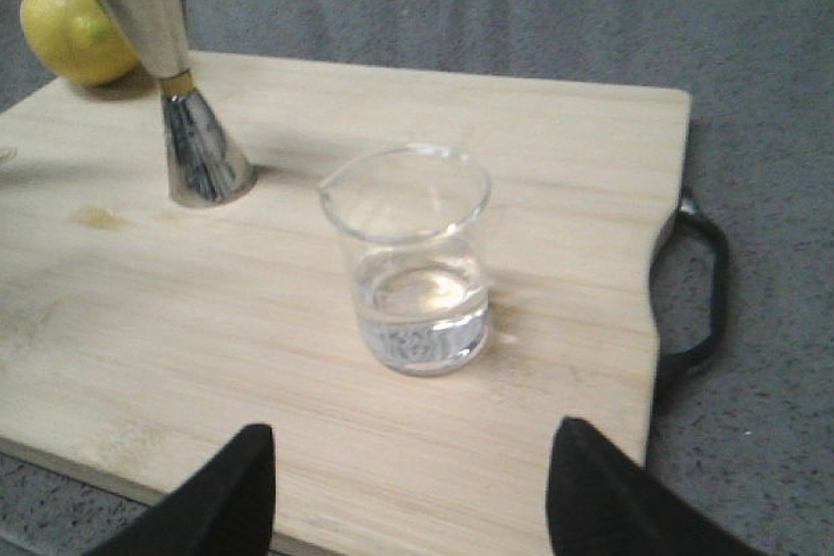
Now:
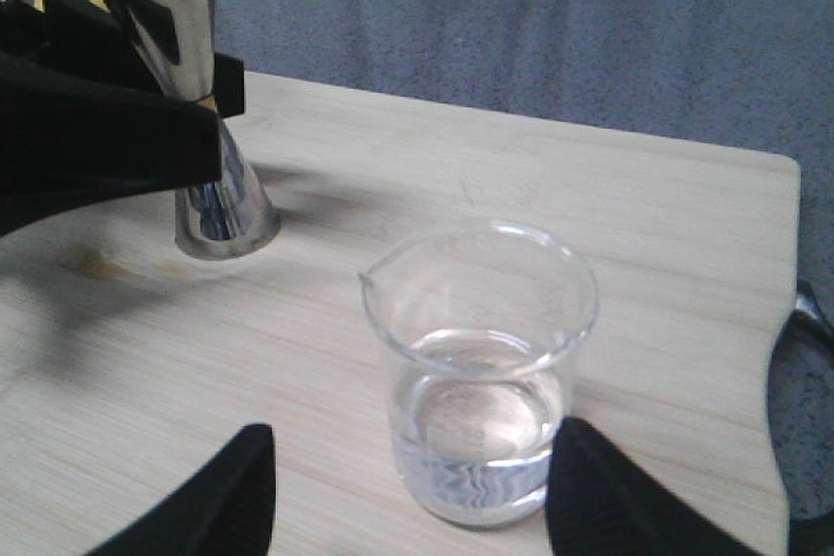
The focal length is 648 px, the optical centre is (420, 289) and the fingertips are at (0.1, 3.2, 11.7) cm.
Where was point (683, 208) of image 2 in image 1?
[592, 138]
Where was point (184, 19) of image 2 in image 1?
[161, 9]
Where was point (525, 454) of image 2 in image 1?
[455, 316]
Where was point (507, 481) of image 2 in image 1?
[445, 338]
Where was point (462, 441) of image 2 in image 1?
[409, 310]
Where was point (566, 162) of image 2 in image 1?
[496, 109]
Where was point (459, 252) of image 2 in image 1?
[394, 169]
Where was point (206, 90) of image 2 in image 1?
[183, 67]
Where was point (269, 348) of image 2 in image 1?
[256, 269]
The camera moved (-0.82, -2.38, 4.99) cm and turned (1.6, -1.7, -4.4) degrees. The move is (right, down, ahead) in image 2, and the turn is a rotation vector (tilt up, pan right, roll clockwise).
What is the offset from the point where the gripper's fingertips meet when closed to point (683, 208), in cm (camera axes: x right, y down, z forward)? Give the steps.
Match in image 1: (592, 138)
Lens distortion: small
Without the rotation = (592, 138) rotated by (-1.6, 1.7, 4.4) degrees = (622, 170)
Parallax in x = 622 - 683 = -61 px
Pixels from centre = 622 - 420 = 202 px
Depth = (focal length * move right - pixels from centre * move ahead) / parallax = (648 * (-0.82) - 202 * 4.99) / (-61) = (-531.36 - 1007.98) / (-61) = -1539.34 / (-61) = 25.2 cm
Right of the camera = (x - centre x) * depth / focal length = (683 - 420) * 25.2 / 648 = 10.2 cm
Down from the camera = (y - centre y) * depth / focal length = (208 - 289) * 25.2 / 648 = -3.1 cm
From the fingertips = (right, down, depth) - fingertips = (10.2, -3.1, 25.2) - (0.1, 3.2, 11.7) = (10.1, -6.3, 13.5) cm
Between the fingers? no
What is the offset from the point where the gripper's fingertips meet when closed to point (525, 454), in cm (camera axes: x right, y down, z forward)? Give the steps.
Match in image 1: (455, 316)
Lens distortion: small
Without the rotation = (455, 316) rotated by (-1.6, 1.7, 4.4) degrees = (471, 338)
Parallax in y = 338 - 454 = -116 px
Pixels from centre = 338 - 289 = 49 px
Depth = (focal length * move down - pixels from centre * move ahead) / parallax = (648 * (-2.38) - 49 * 4.99) / (-116) = (-1542.24 - 244.51) / (-116) = -1786.75 / (-116) = 15.4 cm
Right of the camera = (x - centre x) * depth / focal length = (525 - 420) * 15.4 / 648 = 2.5 cm
Down from the camera = (y - centre y) * depth / focal length = (454 - 289) * 15.4 / 648 = 3.9 cm
From the fingertips = (right, down, depth) - fingertips = (2.5, 3.9, 15.4) - (0.1, 3.2, 11.7) = (2.4, 0.7, 3.7) cm
Between the fingers? no
